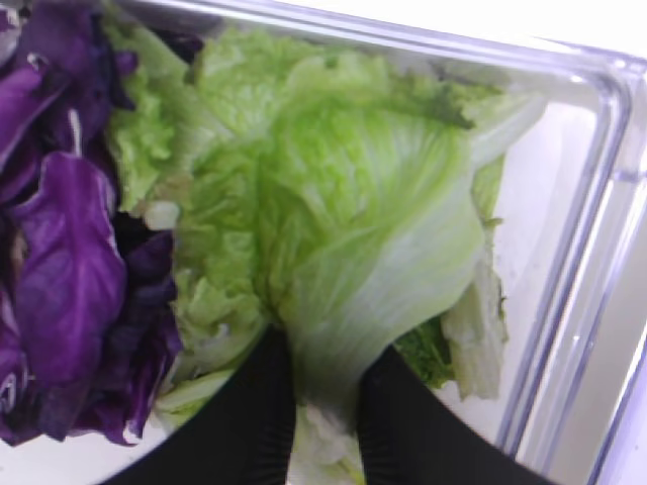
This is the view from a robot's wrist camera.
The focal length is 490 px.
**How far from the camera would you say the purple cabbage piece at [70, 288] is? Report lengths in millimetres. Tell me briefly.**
130 mm, roughly.

